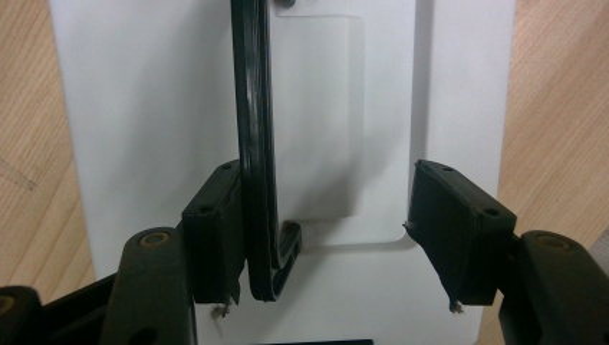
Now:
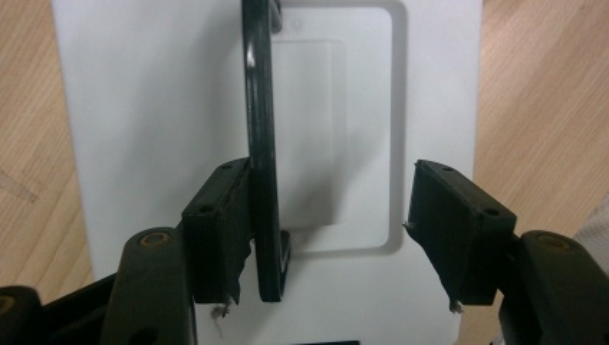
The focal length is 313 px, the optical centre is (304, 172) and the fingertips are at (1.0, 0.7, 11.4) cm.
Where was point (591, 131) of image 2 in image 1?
out of view
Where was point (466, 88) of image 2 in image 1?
[496, 70]
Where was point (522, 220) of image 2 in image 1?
[546, 215]
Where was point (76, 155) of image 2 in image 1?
[75, 155]
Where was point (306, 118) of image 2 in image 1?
[320, 108]
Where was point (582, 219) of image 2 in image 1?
out of view
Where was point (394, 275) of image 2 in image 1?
[410, 271]
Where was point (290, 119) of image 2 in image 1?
[303, 107]
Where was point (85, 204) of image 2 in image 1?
[84, 202]
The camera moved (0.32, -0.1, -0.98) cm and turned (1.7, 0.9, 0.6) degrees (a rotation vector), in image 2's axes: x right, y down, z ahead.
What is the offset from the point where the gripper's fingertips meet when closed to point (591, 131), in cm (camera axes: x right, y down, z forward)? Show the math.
Same point in image 1: out of view, so can't triangulate
Depth ≈ 16.7 cm
Right of the camera ≈ 15.5 cm
Down from the camera ≈ -2.2 cm
Offset = (right, down, depth) - fingertips = (15.5, -2.2, 16.7) - (1.0, 0.7, 11.4) = (14.5, -2.9, 5.3) cm
Between the fingers? no
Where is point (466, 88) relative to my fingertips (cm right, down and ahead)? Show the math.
Same point in image 1: (496, 70)
Lens distortion: small
Corrected for the turn = (496, 70) rotated by (-1.7, -0.9, -0.6) degrees = (487, 79)
Disparity in x = 487 - 466 = 21 px
Pixels from centre = 487 - 304 = 183 px
Depth = (focal length · move right - pixels from centre · move ahead) / disparity = (313 · 0.32 - 183 · (-0.98)) / 21 = (100.16 - (-179.34)) / 21 = 279.5 / 21 = 13.3 cm
Right of the camera = (x - centre x) · depth / focal length = (466 - 304) · 13.3 / 313 = 6.9 cm
Down from the camera = (y - centre y) · depth / focal length = (88 - 172) · 13.3 / 313 = -3.6 cm
Offset = (right, down, depth) - fingertips = (6.9, -3.6, 13.3) - (1.0, 0.7, 11.4) = (5.9, -4.3, 1.9) cm
Between the fingers? no
